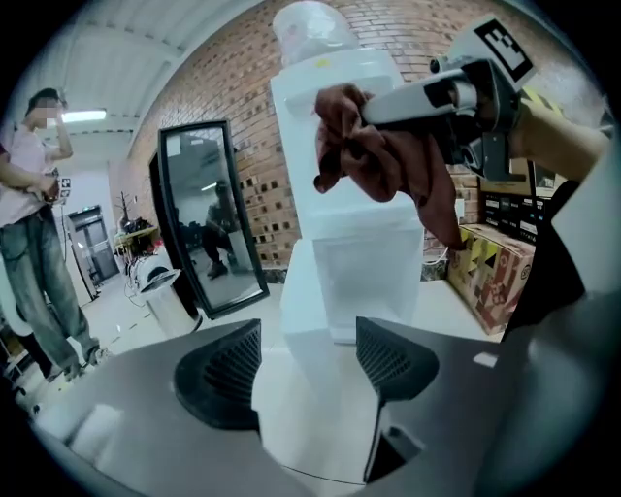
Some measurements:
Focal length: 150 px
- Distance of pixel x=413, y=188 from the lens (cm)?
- 10.5 cm
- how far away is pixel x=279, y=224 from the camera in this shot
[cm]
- 84.3 cm
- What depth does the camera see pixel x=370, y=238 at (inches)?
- 13.5 in
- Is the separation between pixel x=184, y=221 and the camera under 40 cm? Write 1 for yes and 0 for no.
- 0
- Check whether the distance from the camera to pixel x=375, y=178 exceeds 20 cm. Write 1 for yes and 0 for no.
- 0
